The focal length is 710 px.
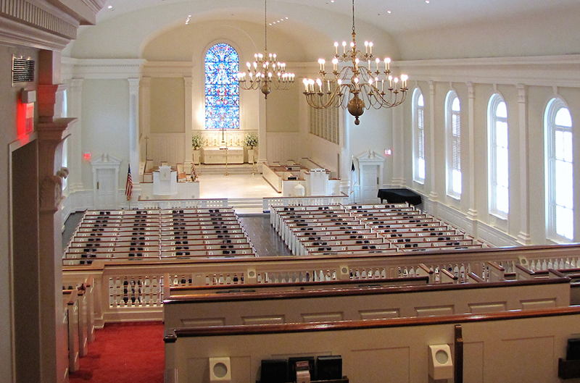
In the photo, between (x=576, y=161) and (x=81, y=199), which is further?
(x=81, y=199)

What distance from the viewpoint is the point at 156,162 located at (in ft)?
97.1

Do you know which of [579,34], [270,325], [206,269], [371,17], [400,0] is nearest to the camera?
[270,325]

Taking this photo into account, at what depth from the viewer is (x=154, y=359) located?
7.04 meters

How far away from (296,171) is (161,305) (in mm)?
18393

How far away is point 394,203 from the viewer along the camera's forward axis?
71.6ft

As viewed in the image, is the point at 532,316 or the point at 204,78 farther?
the point at 204,78

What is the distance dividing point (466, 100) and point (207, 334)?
1586cm

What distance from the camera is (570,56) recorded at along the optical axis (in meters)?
13.9

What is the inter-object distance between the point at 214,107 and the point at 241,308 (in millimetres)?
26385

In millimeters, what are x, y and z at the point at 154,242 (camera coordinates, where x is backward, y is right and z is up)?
(-14766, -2803, -1067)

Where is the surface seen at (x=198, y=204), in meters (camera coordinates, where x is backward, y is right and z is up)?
(-21.95, -2.83, -0.40)

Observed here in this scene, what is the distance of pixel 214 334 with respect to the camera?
4875 millimetres

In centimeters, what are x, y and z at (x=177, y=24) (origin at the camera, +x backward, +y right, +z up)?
(-2612, -414, 614)

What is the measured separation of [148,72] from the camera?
2873cm

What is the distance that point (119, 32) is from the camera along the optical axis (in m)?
23.4

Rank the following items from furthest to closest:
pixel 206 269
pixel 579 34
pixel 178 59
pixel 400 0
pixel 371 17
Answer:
pixel 178 59
pixel 371 17
pixel 400 0
pixel 579 34
pixel 206 269

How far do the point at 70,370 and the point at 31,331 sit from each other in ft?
5.43

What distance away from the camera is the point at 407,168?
24547mm

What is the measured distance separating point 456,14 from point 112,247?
10.0 meters

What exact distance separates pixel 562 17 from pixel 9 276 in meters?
12.8

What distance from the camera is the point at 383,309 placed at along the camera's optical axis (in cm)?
614
